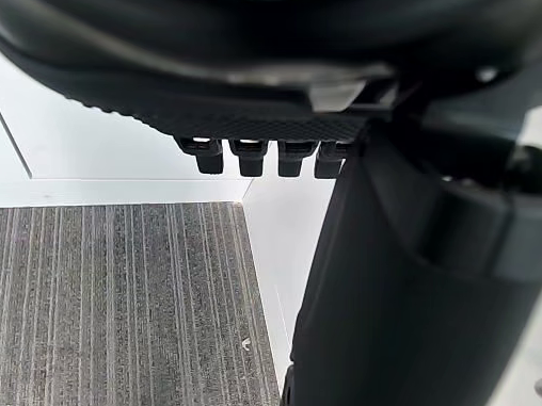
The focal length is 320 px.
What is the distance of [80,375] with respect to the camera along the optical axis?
505 mm

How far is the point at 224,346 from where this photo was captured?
597mm

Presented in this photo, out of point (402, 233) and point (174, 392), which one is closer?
point (402, 233)

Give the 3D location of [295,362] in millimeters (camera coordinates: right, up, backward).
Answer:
(6, -38, -76)

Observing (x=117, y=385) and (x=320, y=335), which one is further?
(x=117, y=385)

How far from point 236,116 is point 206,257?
62.5 cm

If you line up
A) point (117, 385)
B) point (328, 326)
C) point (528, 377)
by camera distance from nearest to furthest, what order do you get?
point (328, 326) < point (528, 377) < point (117, 385)

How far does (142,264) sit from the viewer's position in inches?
24.09

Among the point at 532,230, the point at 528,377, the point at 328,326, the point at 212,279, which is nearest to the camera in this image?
the point at 532,230

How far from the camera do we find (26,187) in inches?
21.34

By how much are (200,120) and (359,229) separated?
0.130 feet

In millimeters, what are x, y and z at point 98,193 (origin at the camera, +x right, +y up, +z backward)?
(-325, 18, -601)

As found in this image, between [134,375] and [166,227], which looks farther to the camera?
[166,227]

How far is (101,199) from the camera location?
62.1 centimetres

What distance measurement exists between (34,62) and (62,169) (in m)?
0.559

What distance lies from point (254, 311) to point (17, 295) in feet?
1.347

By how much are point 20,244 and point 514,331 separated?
69.8 centimetres

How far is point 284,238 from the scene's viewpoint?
54.1 centimetres

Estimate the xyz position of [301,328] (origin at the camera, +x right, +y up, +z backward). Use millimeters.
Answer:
(7, -29, -74)

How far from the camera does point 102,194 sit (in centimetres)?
60.7

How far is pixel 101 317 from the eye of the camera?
1.808ft

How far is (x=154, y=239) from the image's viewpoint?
25.22 inches
